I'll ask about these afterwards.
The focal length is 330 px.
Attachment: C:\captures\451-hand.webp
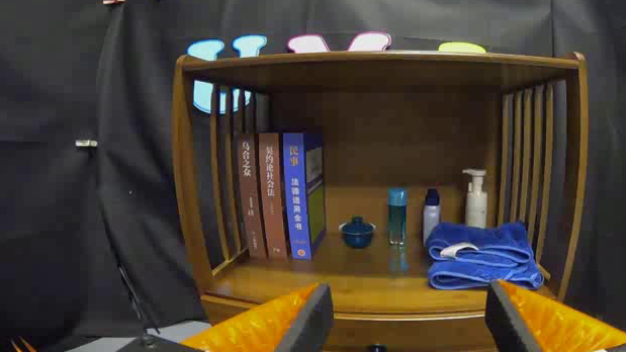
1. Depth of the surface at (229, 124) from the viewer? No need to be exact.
Around 580 mm
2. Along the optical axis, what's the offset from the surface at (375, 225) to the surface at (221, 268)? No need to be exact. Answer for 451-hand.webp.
Around -204 mm
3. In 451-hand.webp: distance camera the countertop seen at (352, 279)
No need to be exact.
Around 530 mm
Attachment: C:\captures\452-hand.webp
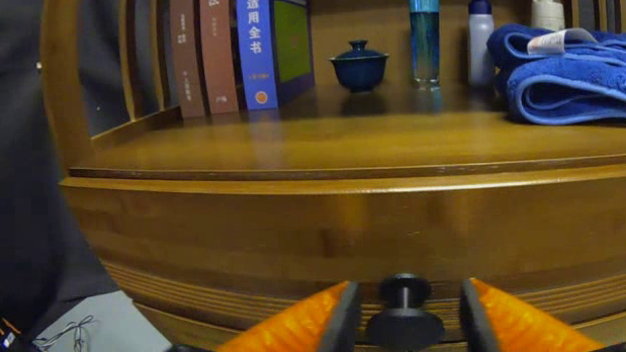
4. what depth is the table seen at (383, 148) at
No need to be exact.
Around 182 mm
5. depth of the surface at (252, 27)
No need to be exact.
Around 320 mm
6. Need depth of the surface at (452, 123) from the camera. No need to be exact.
Around 212 mm
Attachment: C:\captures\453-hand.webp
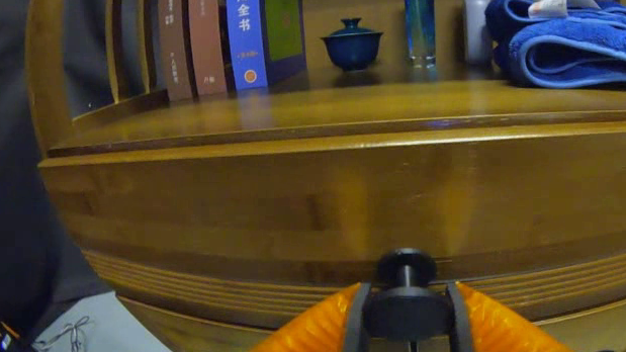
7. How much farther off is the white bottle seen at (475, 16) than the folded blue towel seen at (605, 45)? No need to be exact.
Around 173 mm
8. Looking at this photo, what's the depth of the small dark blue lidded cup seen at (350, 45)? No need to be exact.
Around 337 mm
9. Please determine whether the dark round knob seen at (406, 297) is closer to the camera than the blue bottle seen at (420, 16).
Yep
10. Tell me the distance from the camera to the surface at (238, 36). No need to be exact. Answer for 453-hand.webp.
Around 314 mm
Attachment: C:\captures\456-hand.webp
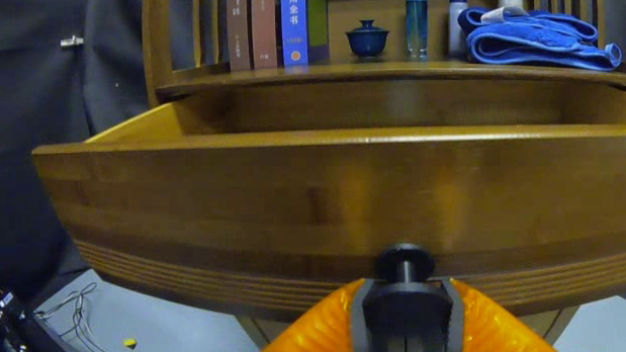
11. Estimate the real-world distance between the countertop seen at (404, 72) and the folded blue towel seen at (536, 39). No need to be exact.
Around 158 mm
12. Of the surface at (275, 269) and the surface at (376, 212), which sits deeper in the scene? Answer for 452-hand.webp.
The surface at (275, 269)
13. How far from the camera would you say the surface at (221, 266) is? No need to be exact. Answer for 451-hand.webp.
Around 554 mm
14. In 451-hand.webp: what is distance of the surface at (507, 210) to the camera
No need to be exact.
Around 628 mm
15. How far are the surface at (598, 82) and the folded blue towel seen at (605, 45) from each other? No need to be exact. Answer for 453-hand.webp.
Around 30 mm
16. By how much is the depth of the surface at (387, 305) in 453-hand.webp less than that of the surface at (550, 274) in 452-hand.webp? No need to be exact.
33 mm
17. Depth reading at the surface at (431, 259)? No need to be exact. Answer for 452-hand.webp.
Around 151 mm
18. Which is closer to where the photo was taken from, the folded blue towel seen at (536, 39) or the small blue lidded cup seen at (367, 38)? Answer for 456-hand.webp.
The folded blue towel
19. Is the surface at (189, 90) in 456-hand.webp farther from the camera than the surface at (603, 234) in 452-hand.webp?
Yep
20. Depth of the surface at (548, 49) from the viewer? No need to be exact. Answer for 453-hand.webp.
Around 152 mm
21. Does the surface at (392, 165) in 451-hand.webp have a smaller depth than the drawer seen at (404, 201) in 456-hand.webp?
Nope
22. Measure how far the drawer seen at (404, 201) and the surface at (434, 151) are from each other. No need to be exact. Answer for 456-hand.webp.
Around 28 mm
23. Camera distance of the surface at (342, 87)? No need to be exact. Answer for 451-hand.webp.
Around 656 mm
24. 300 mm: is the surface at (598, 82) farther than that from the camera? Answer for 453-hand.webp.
Nope
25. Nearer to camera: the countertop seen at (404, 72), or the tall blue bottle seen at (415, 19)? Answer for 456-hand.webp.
The countertop
